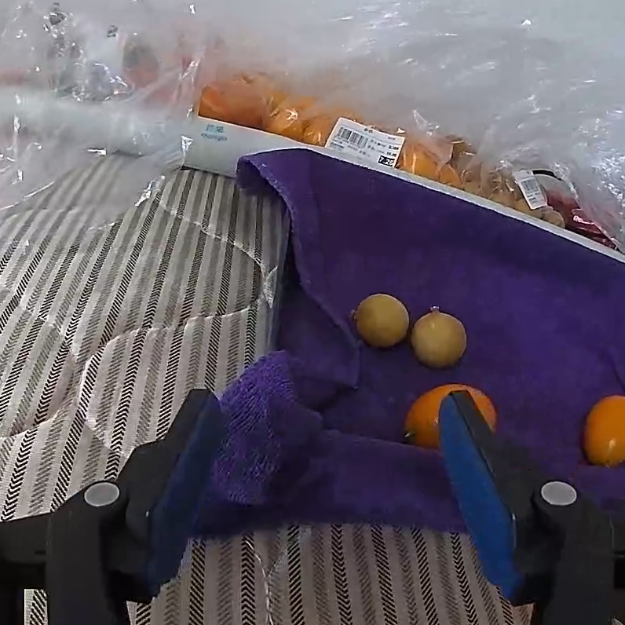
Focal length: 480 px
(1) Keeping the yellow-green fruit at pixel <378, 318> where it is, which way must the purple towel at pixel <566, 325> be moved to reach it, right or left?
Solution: Left.
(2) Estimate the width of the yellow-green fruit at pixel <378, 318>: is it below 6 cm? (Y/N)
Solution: Y.
